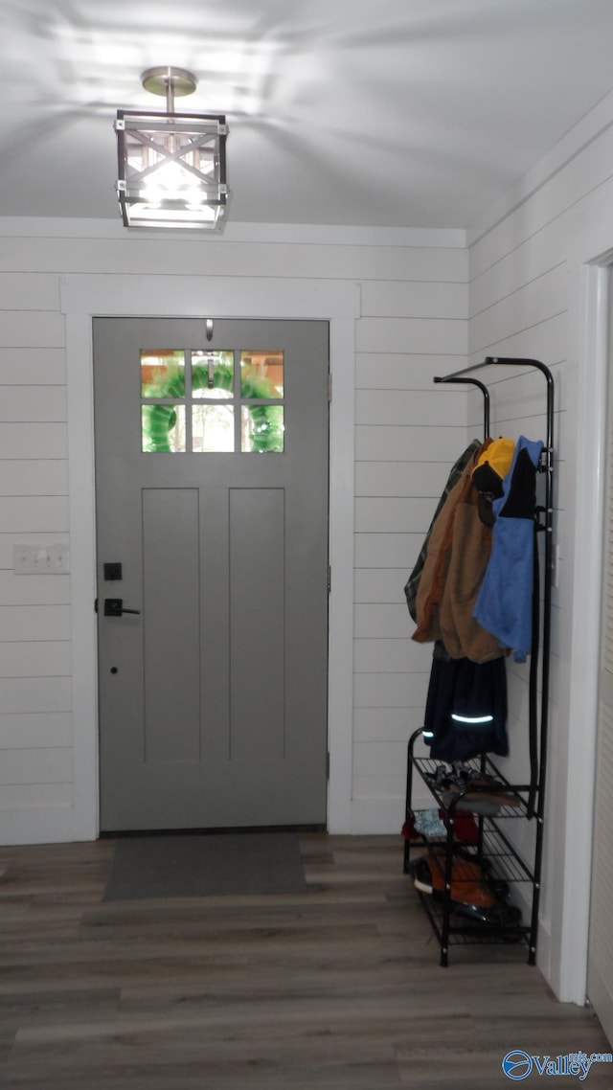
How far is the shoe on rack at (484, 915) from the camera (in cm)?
298.2
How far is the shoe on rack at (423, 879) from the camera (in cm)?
318.0
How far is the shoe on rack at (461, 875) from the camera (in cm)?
311.1
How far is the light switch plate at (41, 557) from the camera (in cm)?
367.8
